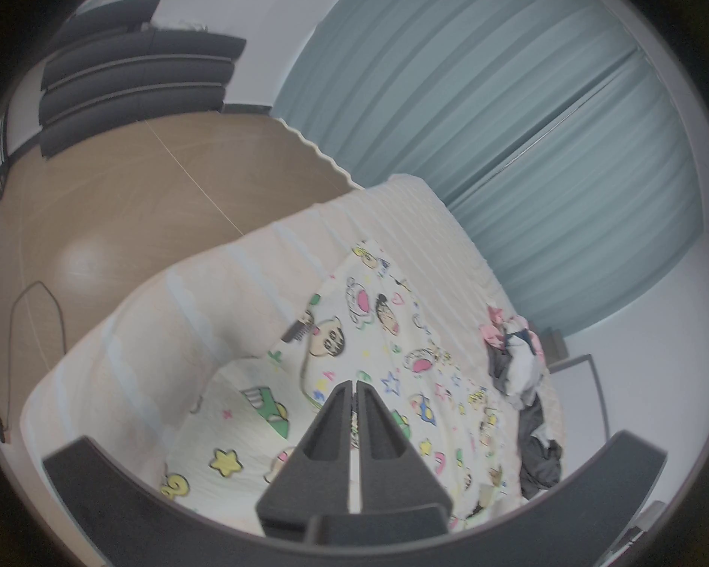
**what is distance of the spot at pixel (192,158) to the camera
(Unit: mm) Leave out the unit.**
657

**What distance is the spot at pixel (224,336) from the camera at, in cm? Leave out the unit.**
14.8

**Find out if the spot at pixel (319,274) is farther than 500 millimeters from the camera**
No

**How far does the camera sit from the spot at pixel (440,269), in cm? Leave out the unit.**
50.1

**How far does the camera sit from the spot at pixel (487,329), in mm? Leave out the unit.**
503

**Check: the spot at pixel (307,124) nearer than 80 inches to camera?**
Yes

